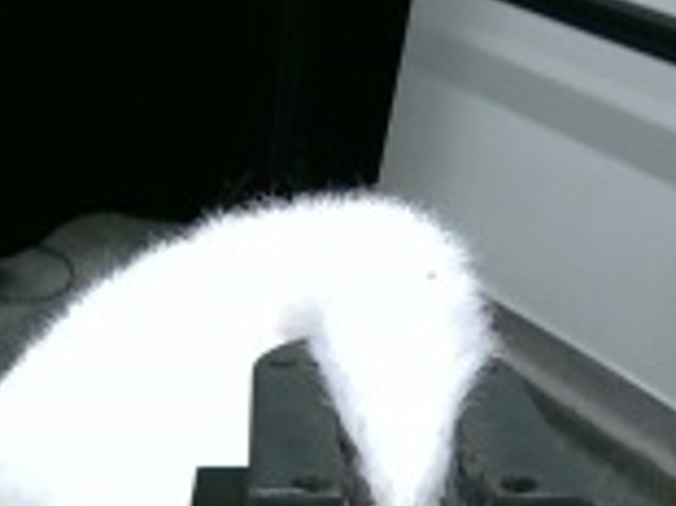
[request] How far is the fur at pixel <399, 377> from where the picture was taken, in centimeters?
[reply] 10.2 centimeters
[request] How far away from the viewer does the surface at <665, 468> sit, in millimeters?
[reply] 1480 millimeters
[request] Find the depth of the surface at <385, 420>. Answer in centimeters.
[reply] 9.6 centimeters
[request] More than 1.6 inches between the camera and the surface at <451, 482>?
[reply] yes
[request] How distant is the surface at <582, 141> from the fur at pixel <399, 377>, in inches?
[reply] 57.0 inches
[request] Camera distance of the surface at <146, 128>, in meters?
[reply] 1.743 meters
